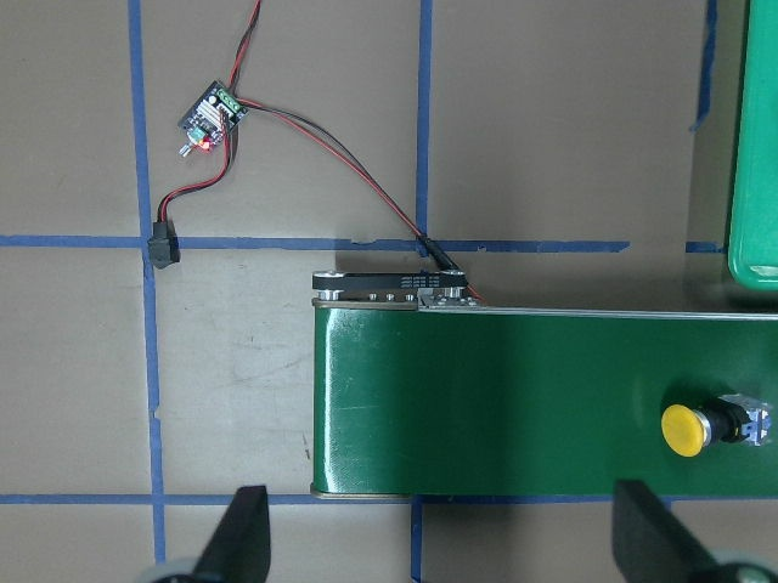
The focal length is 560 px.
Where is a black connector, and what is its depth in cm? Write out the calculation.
Position in the image: (163, 243)
Edge pixels: (159, 221), (166, 266)
Size in pixels = sqrt((166 - 159)^2 + (266 - 221)^2) = 46 px
Actual size ≈ 3.8 cm
Depth = focal length * actual size / size in pixels = 560 * 3.8 / 46 = 46.3 cm
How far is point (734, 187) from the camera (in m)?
0.480
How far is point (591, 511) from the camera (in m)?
0.535
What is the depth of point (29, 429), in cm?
50.6
